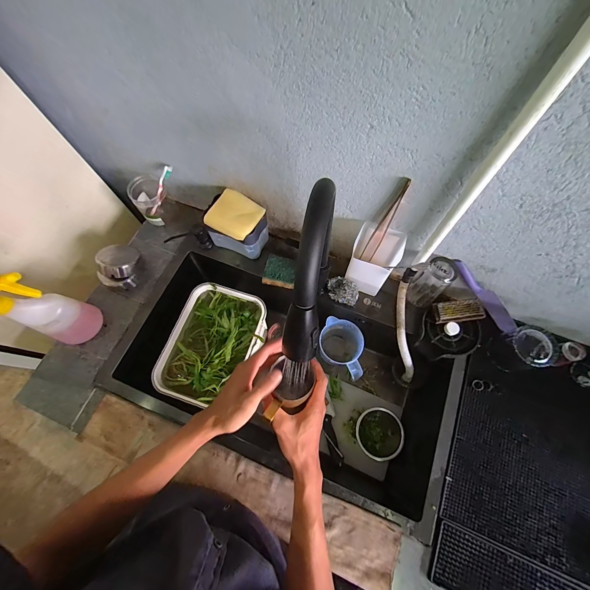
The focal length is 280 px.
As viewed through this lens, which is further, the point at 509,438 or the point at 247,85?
the point at 509,438

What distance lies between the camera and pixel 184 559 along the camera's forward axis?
32.5cm

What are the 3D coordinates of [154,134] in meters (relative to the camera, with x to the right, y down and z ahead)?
(-0.297, -0.340, 0.600)

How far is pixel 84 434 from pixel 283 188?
64.8 cm

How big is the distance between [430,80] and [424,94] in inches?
0.63

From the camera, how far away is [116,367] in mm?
634

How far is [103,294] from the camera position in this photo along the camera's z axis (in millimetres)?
699

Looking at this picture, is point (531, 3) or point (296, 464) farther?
point (296, 464)

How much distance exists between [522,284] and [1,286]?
921 millimetres

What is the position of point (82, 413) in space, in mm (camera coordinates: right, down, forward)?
(-450, 250, 599)

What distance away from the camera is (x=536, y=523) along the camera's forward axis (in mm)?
523

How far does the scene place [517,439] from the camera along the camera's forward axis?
57.1cm

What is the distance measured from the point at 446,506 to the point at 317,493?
0.29 metres

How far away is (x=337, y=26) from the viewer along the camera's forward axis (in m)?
0.31

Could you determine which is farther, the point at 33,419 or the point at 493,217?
the point at 33,419

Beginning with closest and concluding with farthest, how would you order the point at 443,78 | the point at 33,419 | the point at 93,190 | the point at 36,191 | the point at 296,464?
1. the point at 443,78
2. the point at 296,464
3. the point at 36,191
4. the point at 93,190
5. the point at 33,419

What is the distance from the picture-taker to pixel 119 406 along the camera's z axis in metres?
0.59

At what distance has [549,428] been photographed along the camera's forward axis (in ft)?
1.89

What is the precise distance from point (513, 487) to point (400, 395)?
31.5cm

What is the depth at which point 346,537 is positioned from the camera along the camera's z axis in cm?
51.9

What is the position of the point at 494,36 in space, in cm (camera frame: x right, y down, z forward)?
(19.2, -24.8, 27.2)

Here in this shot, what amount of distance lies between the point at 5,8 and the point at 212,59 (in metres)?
0.44

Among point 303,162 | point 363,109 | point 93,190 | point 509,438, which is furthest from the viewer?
point 93,190
